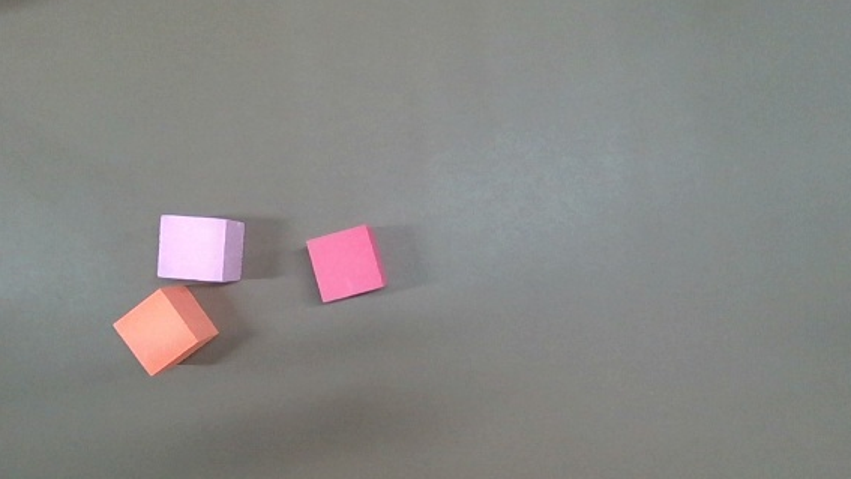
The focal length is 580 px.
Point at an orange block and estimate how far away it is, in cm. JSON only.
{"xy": [167, 328], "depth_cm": 54.8}
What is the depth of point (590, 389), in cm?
59.9
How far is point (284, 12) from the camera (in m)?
0.581
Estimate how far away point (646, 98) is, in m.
0.574
